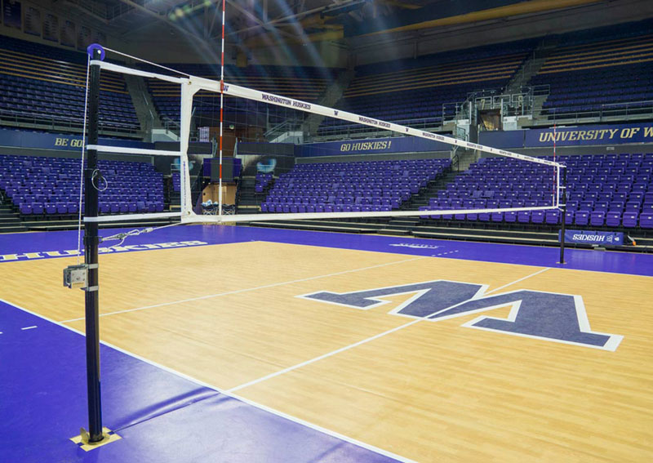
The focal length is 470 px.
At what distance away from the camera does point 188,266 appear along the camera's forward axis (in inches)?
338

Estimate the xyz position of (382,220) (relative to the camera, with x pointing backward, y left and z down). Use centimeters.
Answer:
(-1706, -201, -38)

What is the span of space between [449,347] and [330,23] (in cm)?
2313

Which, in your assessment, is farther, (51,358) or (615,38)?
(615,38)

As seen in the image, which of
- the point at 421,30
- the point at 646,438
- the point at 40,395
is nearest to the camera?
the point at 646,438

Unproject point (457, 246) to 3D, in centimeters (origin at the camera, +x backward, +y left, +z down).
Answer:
(-1249, -345, 39)

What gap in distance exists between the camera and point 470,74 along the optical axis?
23.7 m

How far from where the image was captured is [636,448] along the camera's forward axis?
2451mm

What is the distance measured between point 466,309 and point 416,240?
8.44 m

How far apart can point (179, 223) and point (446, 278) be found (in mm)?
5539

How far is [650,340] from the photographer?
4391 millimetres

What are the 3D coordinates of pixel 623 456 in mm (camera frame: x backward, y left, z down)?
(-2371, -1484, 1127)

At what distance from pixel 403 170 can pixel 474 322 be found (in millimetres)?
14135

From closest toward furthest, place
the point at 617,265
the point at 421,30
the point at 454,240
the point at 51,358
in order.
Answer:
1. the point at 51,358
2. the point at 617,265
3. the point at 454,240
4. the point at 421,30

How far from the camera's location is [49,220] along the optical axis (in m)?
16.2

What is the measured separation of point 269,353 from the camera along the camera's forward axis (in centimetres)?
400

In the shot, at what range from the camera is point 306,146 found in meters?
22.2

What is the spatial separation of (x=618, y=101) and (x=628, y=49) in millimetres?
4550

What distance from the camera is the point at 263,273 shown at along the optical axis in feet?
26.0

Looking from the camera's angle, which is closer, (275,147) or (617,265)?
(617,265)

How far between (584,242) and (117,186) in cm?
1609

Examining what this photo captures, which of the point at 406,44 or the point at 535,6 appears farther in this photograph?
the point at 406,44

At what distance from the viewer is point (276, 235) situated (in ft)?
50.6
